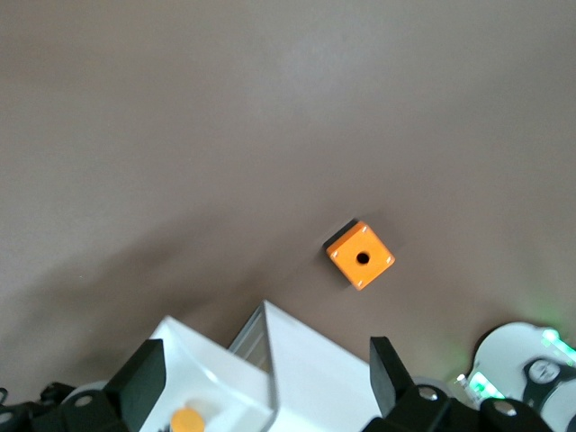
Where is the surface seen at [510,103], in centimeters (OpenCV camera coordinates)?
(36.5, -18.9, 57.1)

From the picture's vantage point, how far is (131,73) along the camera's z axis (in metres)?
0.513

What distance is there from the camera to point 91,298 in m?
0.573

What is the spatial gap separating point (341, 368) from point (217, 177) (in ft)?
1.157

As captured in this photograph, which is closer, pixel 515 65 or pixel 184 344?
pixel 184 344

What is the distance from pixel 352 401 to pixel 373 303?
0.682ft

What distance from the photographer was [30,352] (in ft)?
1.907

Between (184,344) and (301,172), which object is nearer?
(184,344)

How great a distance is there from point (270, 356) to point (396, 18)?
1.709ft

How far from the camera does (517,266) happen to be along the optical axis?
632 millimetres

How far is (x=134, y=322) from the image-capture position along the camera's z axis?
0.588 meters

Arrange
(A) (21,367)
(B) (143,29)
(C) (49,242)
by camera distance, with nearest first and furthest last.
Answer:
(B) (143,29) → (C) (49,242) → (A) (21,367)

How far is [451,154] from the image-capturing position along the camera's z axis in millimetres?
579

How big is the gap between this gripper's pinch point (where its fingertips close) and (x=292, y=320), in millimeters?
438

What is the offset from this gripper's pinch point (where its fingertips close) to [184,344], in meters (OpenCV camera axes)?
(-0.095, 0.067, 0.184)

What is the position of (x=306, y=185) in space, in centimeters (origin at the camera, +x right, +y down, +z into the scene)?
(2.7, -5.1, 56.8)

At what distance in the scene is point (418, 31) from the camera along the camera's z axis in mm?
536

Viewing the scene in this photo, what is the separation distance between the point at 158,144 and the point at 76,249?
0.713ft

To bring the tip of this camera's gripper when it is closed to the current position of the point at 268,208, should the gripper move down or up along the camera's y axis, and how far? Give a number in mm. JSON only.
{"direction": "up", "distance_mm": 75}

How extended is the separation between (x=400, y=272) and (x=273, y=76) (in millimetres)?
390

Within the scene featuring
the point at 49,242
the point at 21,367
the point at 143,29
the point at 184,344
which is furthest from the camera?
the point at 21,367

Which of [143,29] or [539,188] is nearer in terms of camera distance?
[143,29]

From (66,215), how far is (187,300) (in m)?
0.234

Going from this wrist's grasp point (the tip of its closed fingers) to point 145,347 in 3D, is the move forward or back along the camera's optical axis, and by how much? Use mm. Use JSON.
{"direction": "back", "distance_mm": 26}

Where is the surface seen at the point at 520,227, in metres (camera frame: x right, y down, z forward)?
(0.412, 0.018, 0.617)

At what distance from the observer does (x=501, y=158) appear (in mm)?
588

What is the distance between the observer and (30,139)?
1.698 ft
